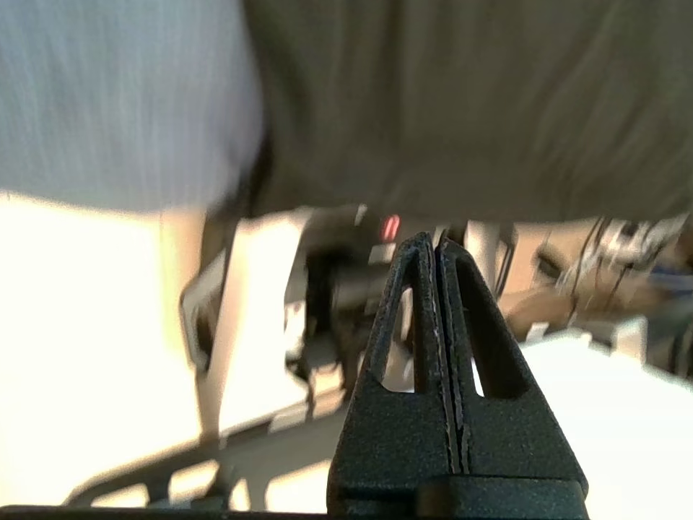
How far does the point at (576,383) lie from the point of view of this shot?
From where the picture was taken, the point at (576,383) is about 39.3 cm away.
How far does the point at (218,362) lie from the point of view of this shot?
From where the picture was taken, the point at (218,362) is about 71.4 cm away.
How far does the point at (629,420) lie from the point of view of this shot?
From where the picture was taken, the point at (629,420) is about 33.5 cm away.
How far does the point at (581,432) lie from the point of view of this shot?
From where the picture was taken, the point at (581,432) is about 33.3 cm away.
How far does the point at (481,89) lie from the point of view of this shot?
From where the picture was taken, the point at (481,89) is about 25.2 cm away.
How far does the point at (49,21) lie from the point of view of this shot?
From where the picture was taken, the point at (49,21) is about 18.3 cm away.
